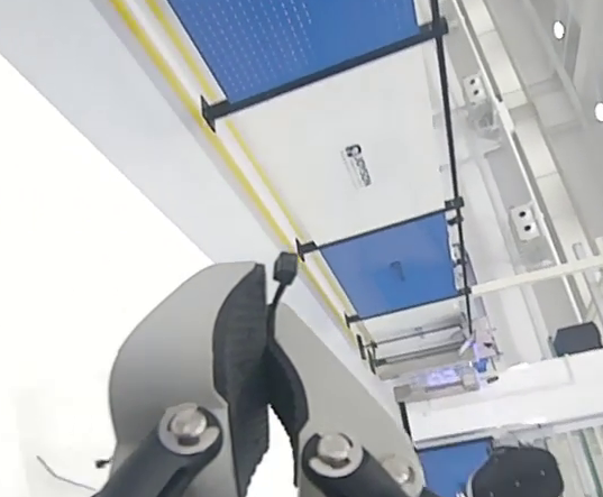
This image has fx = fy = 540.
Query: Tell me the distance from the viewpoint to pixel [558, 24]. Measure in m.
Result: 6.076 m
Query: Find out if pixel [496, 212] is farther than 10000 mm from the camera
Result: no
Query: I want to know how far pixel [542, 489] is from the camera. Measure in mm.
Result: 306 mm
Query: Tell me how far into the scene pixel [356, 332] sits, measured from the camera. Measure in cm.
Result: 496.6 cm
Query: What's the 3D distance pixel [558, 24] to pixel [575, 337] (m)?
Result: 3.352 m
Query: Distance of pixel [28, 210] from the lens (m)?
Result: 0.342 m
